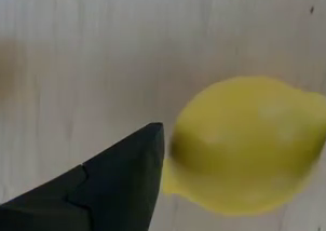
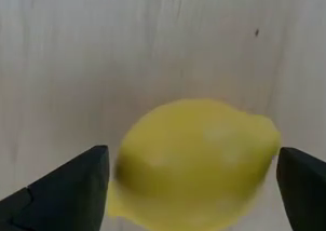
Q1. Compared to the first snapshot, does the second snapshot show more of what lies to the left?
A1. no

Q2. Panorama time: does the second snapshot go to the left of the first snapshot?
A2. no

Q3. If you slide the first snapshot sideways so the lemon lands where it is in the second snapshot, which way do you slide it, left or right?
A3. left

